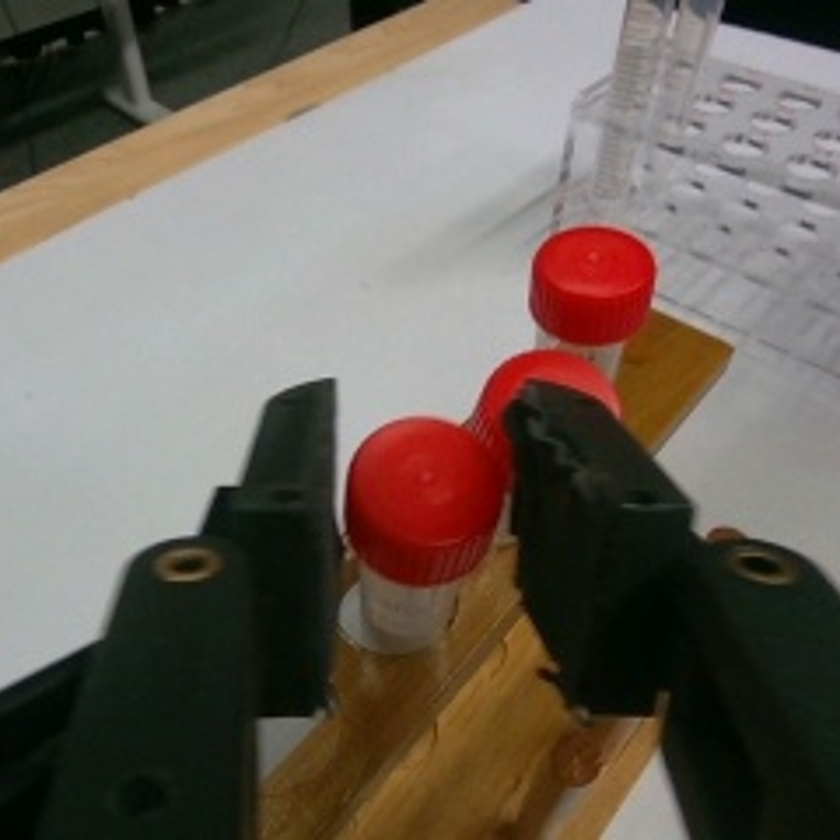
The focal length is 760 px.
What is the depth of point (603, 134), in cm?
30.0
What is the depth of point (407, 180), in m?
0.399
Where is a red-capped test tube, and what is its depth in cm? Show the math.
Pixel: (589, 260)
Edge pixels: (533, 270), (647, 315)
Apparent span = sqrt((647 - 533)^2 + (315 - 270)^2) = 123 px
Actual span: about 2.1 cm
Distance from the camera = focal length * actual span / apparent span = 760 * 2.1 / 123 = 13.0 cm
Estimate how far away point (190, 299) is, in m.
0.337
